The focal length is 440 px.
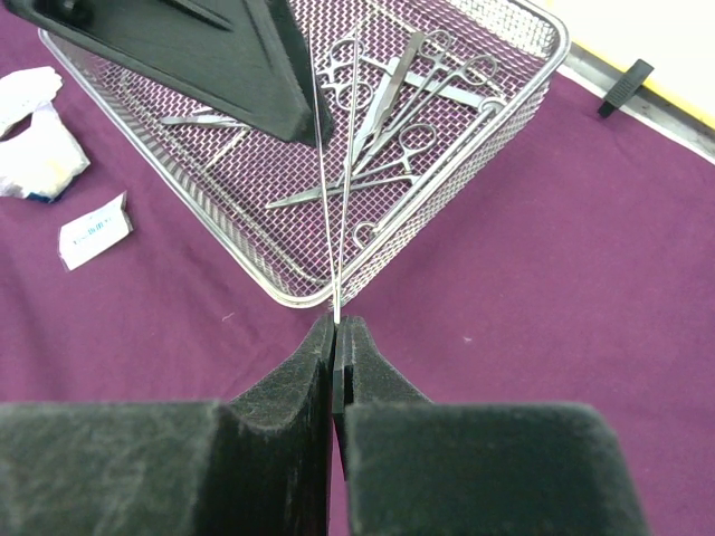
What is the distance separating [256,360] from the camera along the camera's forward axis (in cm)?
31.8

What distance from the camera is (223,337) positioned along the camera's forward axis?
327 mm

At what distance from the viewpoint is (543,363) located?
285 mm

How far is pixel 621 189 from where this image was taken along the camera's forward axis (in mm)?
306

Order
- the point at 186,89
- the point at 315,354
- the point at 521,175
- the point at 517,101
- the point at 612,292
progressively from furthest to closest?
the point at 521,175 → the point at 612,292 → the point at 517,101 → the point at 186,89 → the point at 315,354

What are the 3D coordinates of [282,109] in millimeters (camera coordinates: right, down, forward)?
(-24, -49, 135)

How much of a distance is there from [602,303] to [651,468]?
0.102m

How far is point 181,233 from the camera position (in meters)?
0.356

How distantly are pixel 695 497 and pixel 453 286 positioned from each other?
0.185 m

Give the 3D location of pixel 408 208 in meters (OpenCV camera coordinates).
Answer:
(0.028, -0.036, 0.256)

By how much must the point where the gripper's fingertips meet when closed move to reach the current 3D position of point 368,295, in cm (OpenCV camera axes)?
(1.3, 0.0, 16.8)

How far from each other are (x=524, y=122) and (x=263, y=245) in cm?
21.1

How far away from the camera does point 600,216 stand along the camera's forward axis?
0.996 ft

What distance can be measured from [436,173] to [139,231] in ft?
0.827

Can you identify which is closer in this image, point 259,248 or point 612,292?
point 612,292

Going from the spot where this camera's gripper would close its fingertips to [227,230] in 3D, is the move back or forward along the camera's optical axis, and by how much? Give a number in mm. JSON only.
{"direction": "forward", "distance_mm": 154}

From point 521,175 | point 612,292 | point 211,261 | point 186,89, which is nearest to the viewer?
point 186,89

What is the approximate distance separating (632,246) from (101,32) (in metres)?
0.314

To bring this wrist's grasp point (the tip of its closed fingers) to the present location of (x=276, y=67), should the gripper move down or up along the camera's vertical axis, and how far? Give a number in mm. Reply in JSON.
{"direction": "up", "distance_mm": 79}

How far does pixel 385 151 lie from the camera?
34.0 cm

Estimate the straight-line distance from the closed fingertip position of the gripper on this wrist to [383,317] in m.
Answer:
0.164

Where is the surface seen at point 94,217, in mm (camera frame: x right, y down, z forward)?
(-226, -45, 372)

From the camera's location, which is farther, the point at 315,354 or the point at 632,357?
the point at 632,357

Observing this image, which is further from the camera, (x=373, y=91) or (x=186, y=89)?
(x=373, y=91)

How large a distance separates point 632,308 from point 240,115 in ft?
0.890

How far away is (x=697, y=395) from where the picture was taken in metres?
0.265

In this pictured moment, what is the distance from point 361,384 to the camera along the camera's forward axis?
0.286 ft
